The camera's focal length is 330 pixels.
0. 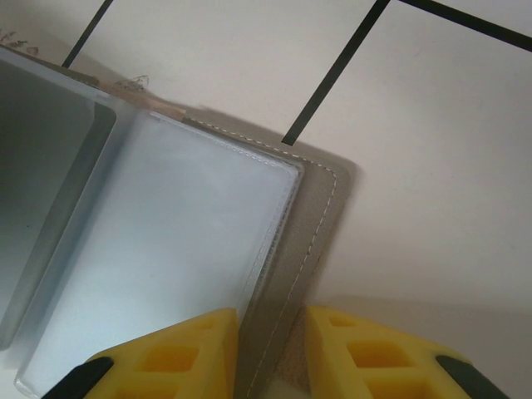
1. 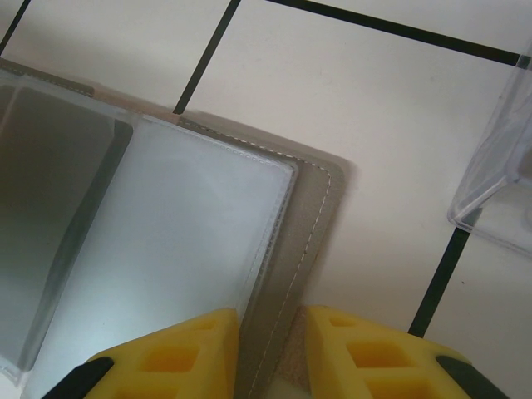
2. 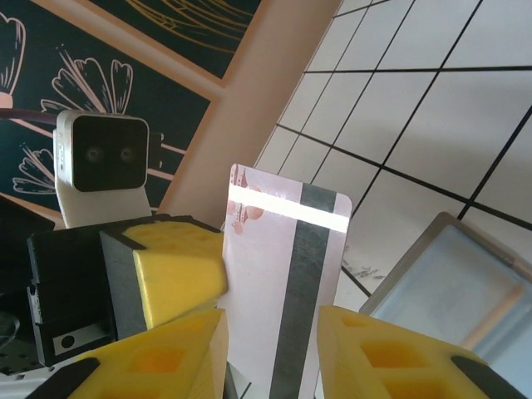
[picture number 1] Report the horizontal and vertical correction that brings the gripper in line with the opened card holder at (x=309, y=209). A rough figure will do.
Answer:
1 cm right and 3 cm up should do it.
